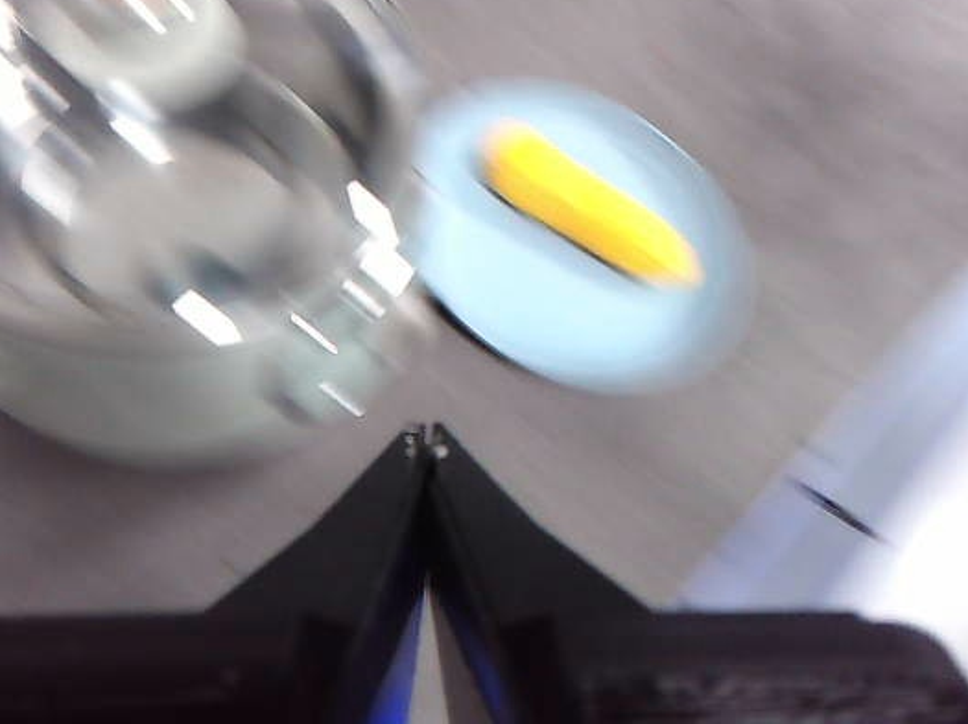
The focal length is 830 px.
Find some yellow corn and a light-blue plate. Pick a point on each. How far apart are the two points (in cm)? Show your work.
Yellow corn: pixel (531, 172), depth ~ 50.0 cm
Light-blue plate: pixel (531, 295), depth ~ 49.0 cm
Gap across the image ~ 7.4 cm
Depth gap = 50.0 - 49.0 = 1.0 cm
Straight-line distance = sqrt(gap across the image**2 + depth gap**2) = sqrt(7.4**2 + 1.0**2) = 7.5 cm
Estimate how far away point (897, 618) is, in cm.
42.7
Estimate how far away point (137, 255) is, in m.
0.44
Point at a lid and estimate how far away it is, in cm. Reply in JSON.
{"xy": [126, 83], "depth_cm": 32.4}
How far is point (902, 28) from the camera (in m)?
0.66
